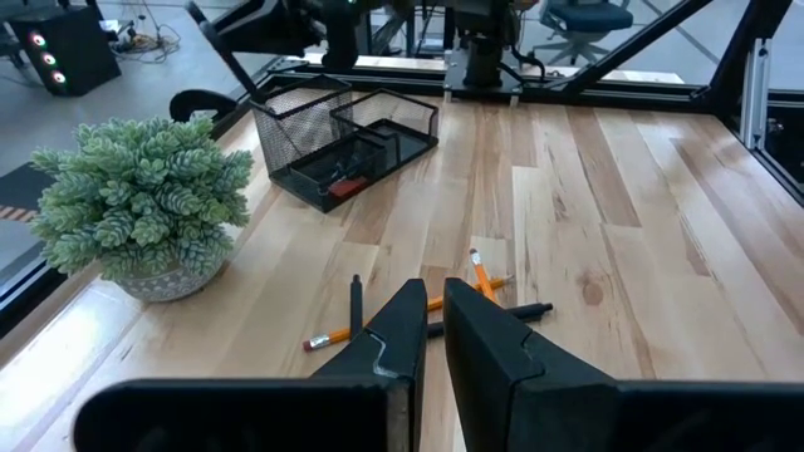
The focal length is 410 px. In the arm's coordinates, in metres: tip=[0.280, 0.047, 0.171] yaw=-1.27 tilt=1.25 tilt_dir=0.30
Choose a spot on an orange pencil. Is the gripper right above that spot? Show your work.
Orange pencil: pixel (336, 337)
Where the gripper would land: below the image
Gap right in the image ~ -0.067 m
Gap up in the image ~ 0.122 m
Image right, in the arm's axes = (cos(yaw), sin(yaw)) = (cos(-1.27), sin(-1.27)) = (0.296, -0.955)
Image up, in the arm's axes = (-sin(yaw), cos(yaw)) = (0.955, 0.296)
Move = gap right * image right + gap up * image up = -0.067 * (0.296, -0.955) + 0.122 * (0.955, 0.296) = (0.097, 0.100) m
Goal = tip + move = (0.280, 0.047) + (0.097, 0.100) = (0.377, 0.147) m
Length of the move = sqrt(0.097**2 + 0.100**2) = 0.139 m
Lined up (within 0.02 m)? 0.139 >= 0.02, so no
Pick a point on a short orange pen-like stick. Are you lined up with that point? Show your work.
Short orange pen-like stick: pixel (481, 276)
Where the gripper would land: below the image
Gap right in the image ~ 0.055 m
Gap up in the image ~ 0.182 m
Image right, in the arm's axes = (cos(yaw), sin(yaw)) = (cos(-1.27), sin(-1.27)) = (0.296, -0.955)
Image up, in the arm's axes = (-sin(yaw), cos(yaw)) = (0.955, 0.296)
Move = gap right * image right + gap up * image up = 0.055 * (0.296, -0.955) + 0.182 * (0.955, 0.296) = (0.190, 0.001) m
Goal = tip + move = (0.280, 0.047) + (0.190, 0.001) = (0.470, 0.048) m
Length of the move = sqrt(0.190**2 + 0.001**2) = 0.190 m
Lined up (within 0.02 m)? 0.190 >= 0.02, so no
